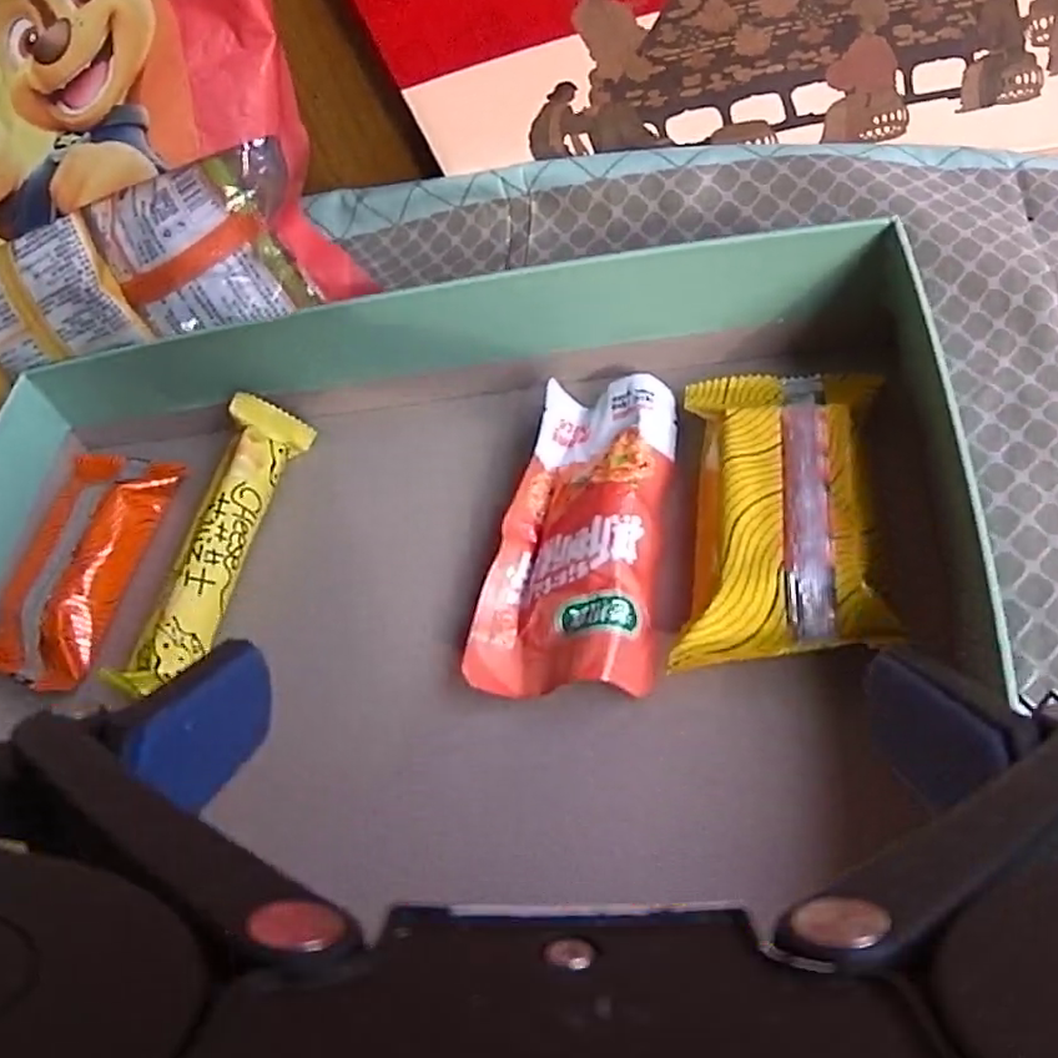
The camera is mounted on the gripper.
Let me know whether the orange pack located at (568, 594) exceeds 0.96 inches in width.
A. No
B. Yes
B.

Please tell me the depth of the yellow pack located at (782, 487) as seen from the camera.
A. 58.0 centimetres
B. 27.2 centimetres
B.

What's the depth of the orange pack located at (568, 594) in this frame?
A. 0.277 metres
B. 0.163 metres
A.

